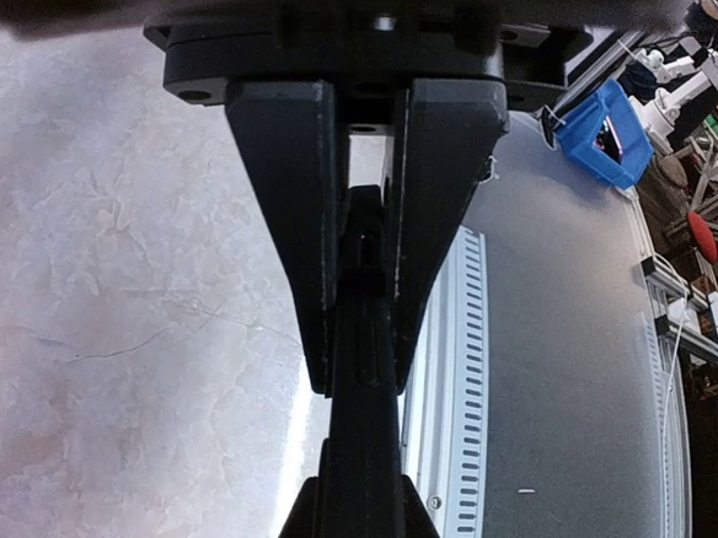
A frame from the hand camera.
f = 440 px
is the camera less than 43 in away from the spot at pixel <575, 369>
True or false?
True.
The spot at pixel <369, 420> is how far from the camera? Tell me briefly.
About 2.7 in from the camera.
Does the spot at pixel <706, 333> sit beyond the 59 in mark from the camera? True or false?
False.
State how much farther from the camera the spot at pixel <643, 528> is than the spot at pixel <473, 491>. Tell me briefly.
Close to 2.8 in.
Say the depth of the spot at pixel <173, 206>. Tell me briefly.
12.5 in, roughly.
